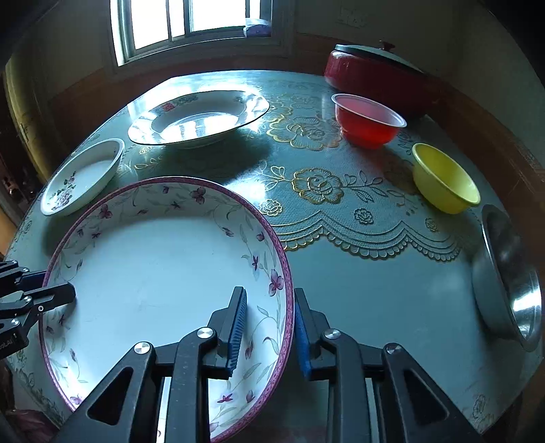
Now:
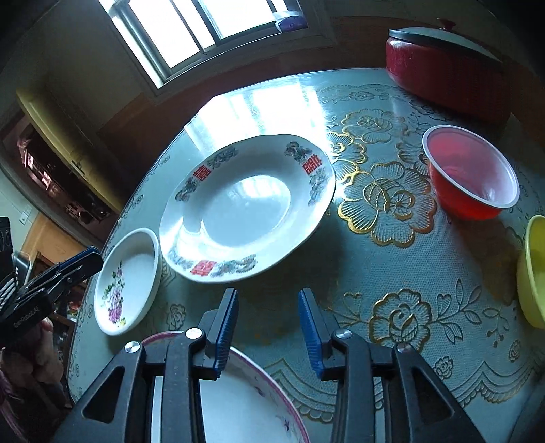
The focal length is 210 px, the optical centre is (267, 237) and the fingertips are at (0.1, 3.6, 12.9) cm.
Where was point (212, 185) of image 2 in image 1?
[173, 116]
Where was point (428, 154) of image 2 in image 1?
[336, 103]
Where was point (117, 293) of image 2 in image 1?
[65, 194]
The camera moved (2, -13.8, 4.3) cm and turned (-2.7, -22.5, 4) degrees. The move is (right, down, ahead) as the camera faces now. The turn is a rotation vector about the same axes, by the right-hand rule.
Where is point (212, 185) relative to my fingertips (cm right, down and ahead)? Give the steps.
Match in image 1: (173, 116)
Lens distortion: too large to triangulate
Estimated depth ~ 26.3 cm
Right of the camera ~ -7.3 cm
Down from the camera ~ -6.9 cm
From the fingertips = (right, down, depth) - fingertips = (-7.3, -6.9, 26.3) - (0.1, 3.6, 12.9) = (-7.4, -10.5, 13.4) cm
Between the fingers? no
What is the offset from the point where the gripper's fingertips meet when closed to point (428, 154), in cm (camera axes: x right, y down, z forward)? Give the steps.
Match in image 1: (336, 103)
Lens distortion: too large to triangulate
Estimated depth ~ 13.0 cm
Right of the camera ~ 13.8 cm
Down from the camera ~ -7.1 cm
From the fingertips = (right, down, depth) - fingertips = (13.8, -7.1, 13.0) - (0.1, 3.6, 12.9) = (13.7, -10.7, 0.1) cm
Between the fingers? no
